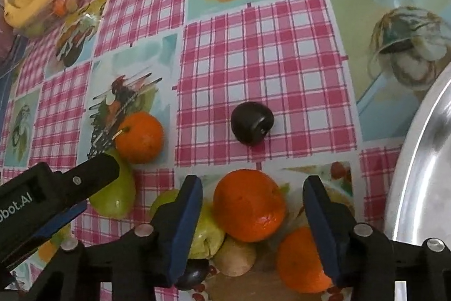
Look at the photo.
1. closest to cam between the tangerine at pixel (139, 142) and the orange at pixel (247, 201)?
the orange
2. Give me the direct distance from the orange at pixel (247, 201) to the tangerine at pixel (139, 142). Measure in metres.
0.087 metres
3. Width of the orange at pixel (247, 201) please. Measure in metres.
0.039 metres
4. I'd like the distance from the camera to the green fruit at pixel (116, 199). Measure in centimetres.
15.0 centimetres
